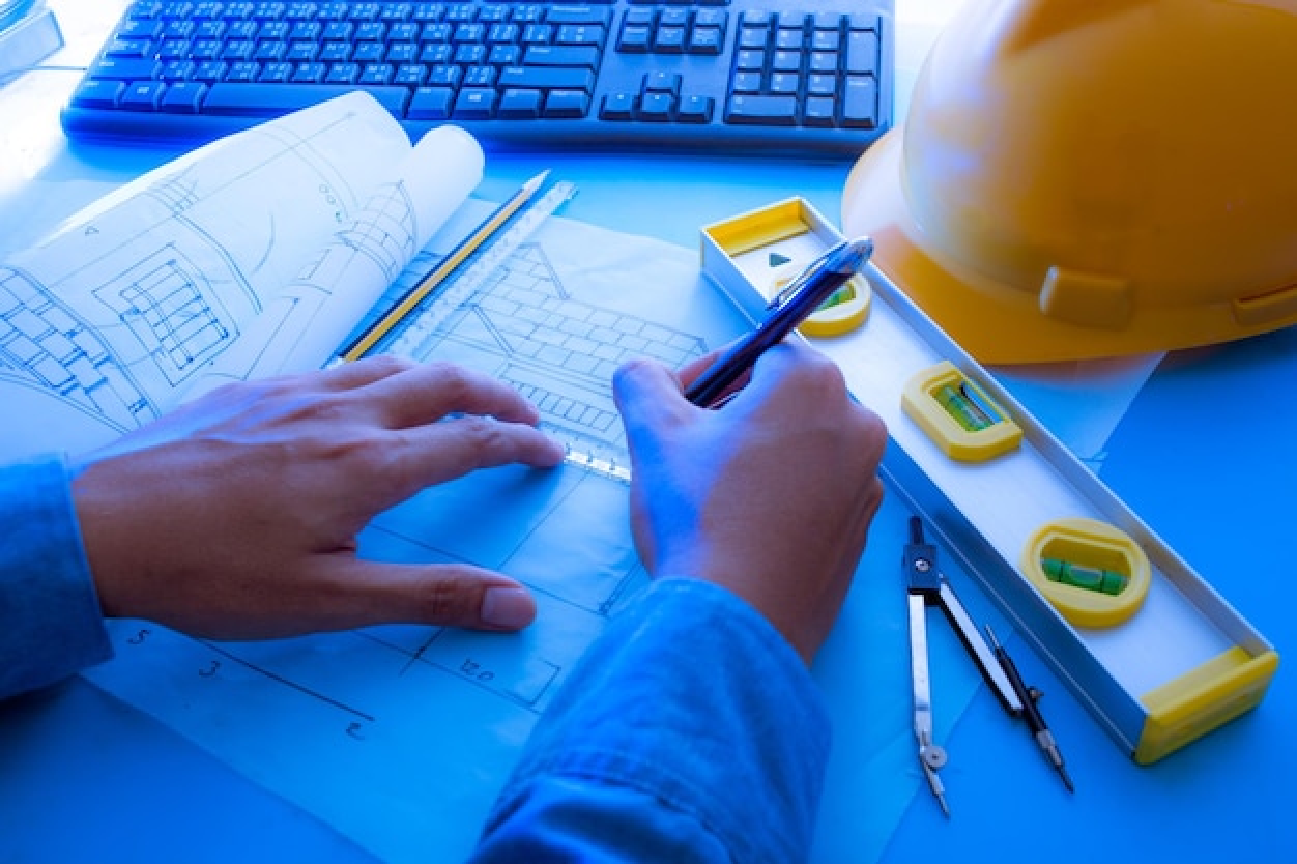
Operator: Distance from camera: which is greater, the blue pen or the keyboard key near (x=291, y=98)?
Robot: keyboard key
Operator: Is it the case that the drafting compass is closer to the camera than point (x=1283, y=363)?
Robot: yes
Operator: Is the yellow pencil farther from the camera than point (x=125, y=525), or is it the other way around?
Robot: yellow pencil
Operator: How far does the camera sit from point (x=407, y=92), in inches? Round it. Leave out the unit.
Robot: 28
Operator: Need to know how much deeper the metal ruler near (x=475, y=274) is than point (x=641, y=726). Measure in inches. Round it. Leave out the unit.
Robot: 9
